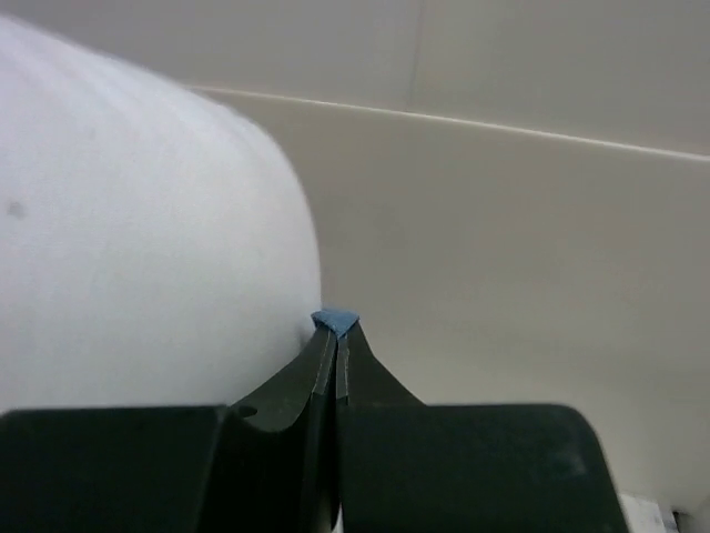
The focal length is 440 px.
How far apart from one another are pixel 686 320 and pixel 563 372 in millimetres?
162

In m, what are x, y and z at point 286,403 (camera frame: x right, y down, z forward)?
(-0.013, 0.024, 0.079)

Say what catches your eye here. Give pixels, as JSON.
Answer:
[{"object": "pillow", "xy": [133, 244]}]

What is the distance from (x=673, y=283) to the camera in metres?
0.497

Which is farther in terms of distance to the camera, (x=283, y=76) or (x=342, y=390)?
(x=283, y=76)

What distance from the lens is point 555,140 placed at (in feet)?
1.485

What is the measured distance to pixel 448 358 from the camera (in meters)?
0.655

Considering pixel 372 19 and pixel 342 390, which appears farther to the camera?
pixel 372 19

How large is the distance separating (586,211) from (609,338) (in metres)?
0.185

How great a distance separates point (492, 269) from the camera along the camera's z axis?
1.813 ft

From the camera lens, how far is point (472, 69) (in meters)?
0.444

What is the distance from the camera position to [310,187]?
0.563 metres

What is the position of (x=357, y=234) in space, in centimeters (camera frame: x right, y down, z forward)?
(-0.1, -4.3, 57.9)

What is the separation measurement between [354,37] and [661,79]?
295mm

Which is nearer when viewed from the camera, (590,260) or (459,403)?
(590,260)

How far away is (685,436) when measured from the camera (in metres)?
0.613

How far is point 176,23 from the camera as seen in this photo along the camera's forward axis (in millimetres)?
498
